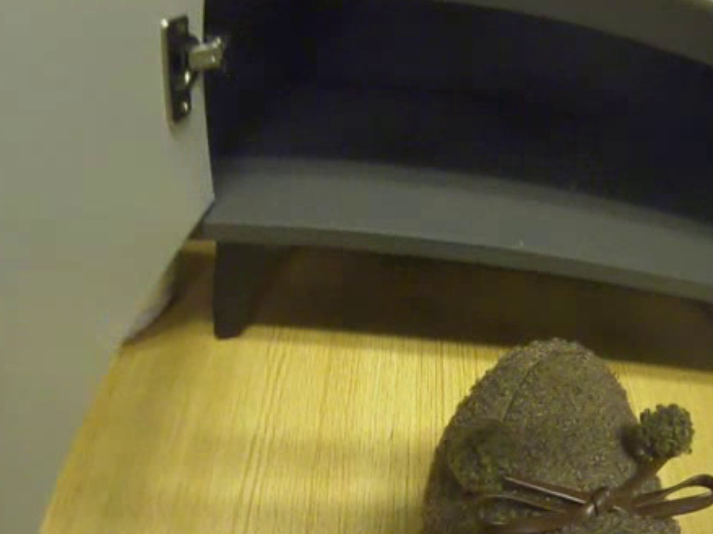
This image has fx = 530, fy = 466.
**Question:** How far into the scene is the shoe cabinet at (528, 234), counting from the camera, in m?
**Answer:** Maybe 0.263 metres.

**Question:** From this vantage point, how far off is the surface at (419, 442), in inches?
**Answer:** About 11.1 inches from the camera.

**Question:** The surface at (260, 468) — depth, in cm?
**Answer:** Around 26.8 centimetres.

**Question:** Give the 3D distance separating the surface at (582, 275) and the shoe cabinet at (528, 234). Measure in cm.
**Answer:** I get 3.7 centimetres.

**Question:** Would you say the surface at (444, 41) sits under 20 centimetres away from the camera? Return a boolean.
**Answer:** false

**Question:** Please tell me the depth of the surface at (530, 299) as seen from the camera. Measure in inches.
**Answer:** Its depth is about 15.3 inches.

